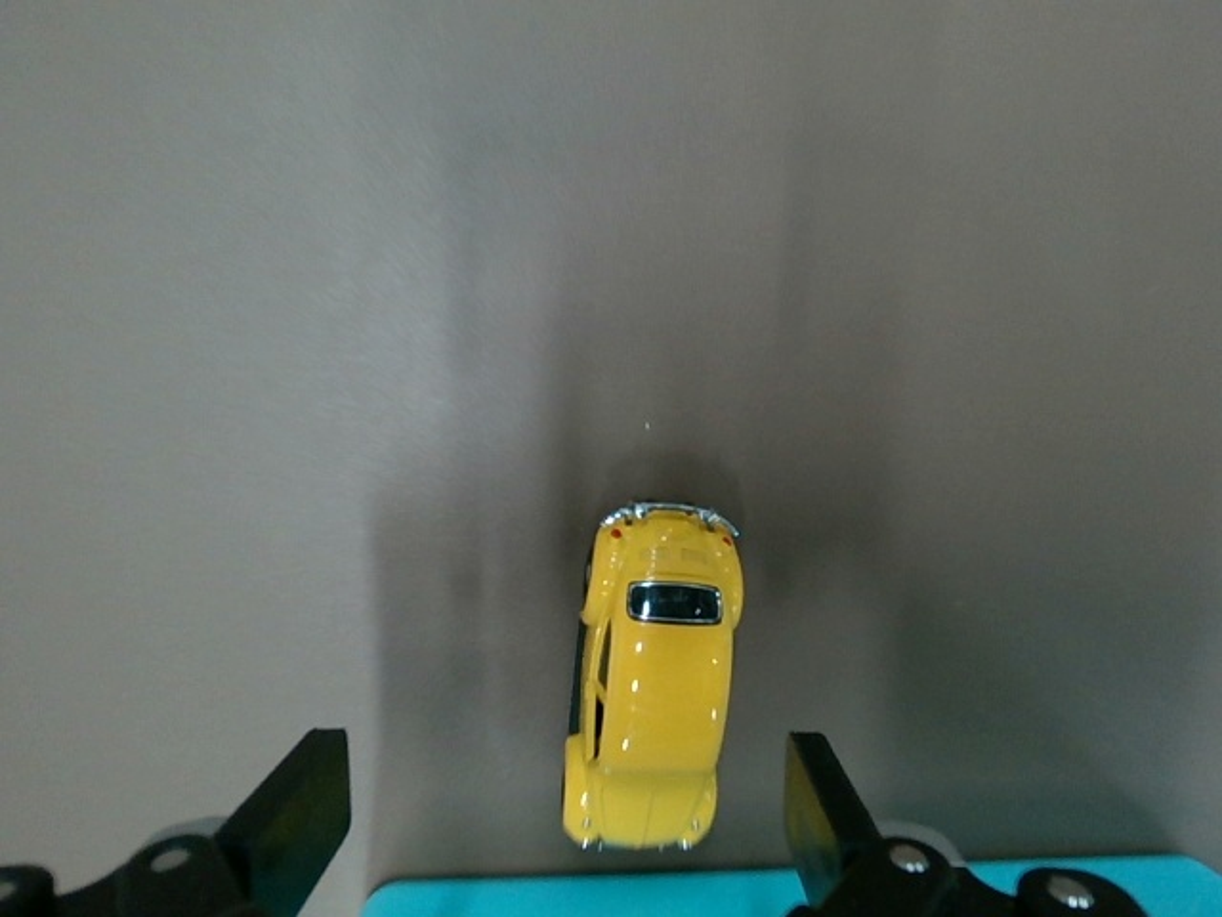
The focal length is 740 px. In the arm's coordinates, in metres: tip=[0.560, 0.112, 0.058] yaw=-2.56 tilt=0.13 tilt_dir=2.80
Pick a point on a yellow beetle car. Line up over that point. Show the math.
Yellow beetle car: pixel (663, 574)
Spot straight below the gripper: (566, 630)
Offset right in the image ≈ 0.026 m
Offset up in the image ≈ 0.027 m
Image right, in the arm's axes = (cos(yaw), sin(yaw)) = (cos(-2.56), sin(-2.56)) = (-0.836, -0.549)
Image up, in the arm's axes = (-sin(yaw), cos(yaw)) = (0.549, -0.836)
Move = offset right · image right + offset up · image up = 0.026 · (-0.836, -0.549) + 0.027 · (0.549, -0.836) = (-0.007, -0.037) m
Target = tip + move = (0.560, 0.112) + (-0.007, -0.037) = (0.553, 0.075) m
Distance to move = √((-0.007)² + (-0.037)²) = 0.038 m
Lined up before the move (within 0.02 m)? 0.038 ≥ 0.02, so no
